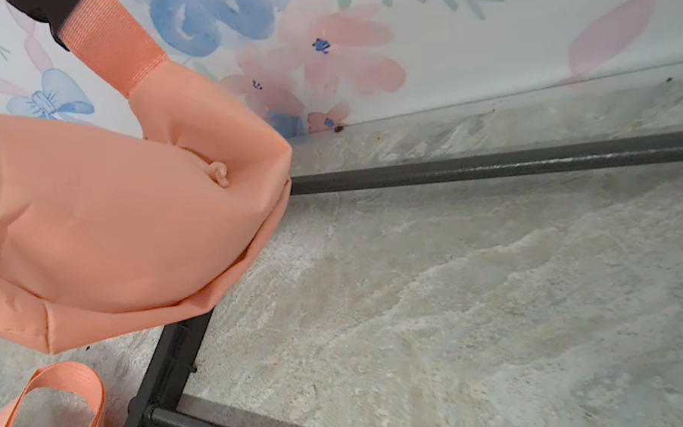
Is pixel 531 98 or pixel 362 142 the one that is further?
pixel 362 142

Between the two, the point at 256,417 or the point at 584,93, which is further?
the point at 584,93

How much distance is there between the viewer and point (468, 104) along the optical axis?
42.0 cm

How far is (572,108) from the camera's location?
38.3cm

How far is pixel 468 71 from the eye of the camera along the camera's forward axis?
0.408 m

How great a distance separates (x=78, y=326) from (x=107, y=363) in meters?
0.252

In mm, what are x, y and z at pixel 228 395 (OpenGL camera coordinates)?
(-78, -119, -344)

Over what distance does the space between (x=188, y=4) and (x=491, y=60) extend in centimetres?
21.4

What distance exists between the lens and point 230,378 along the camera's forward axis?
35.1 cm

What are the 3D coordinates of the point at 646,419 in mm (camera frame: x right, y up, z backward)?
(125, -86, -263)

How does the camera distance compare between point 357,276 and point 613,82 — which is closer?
point 357,276

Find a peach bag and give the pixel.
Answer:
(58, 218)

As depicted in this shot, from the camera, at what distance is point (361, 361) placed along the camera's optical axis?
32.3 cm

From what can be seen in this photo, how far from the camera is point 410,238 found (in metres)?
0.361

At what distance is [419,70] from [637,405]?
0.780 feet

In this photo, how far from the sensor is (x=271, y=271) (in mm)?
393

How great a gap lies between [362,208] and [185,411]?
0.189 metres

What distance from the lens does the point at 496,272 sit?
1.073 ft
